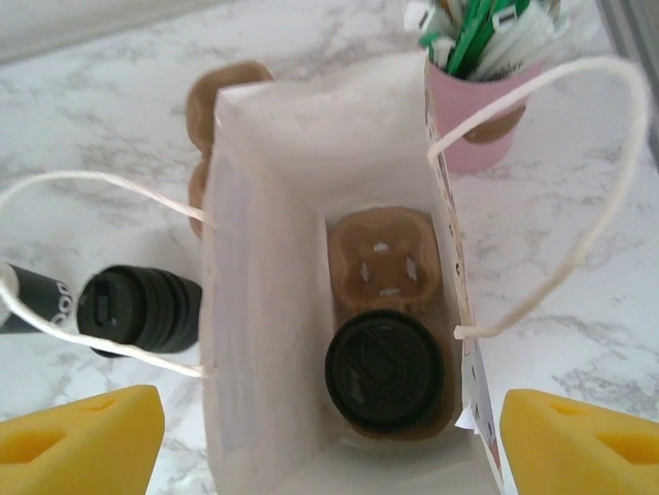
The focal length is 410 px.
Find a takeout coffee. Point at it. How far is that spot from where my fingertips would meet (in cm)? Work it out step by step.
Where the fingertips would meet: at (331, 407), depth ≈ 9.3 cm
Takeout coffee: at (382, 369), depth ≈ 29.0 cm
Ahead = object depth − fingertip depth = 29.0 − 9.3 = 19.7 cm
Right of the fingertips ≈ 3.7 cm
Down from the fingertips ≈ 4.9 cm
Distance = √(ahead² + right² + down²) = √(19.7² + 3.7² + 4.9²) = 20.6 cm
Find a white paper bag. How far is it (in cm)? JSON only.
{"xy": [263, 257], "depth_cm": 26.3}
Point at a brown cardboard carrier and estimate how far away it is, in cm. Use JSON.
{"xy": [382, 265], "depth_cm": 44.0}
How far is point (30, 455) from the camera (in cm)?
7.2
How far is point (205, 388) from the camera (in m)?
0.175
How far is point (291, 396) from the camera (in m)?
0.268
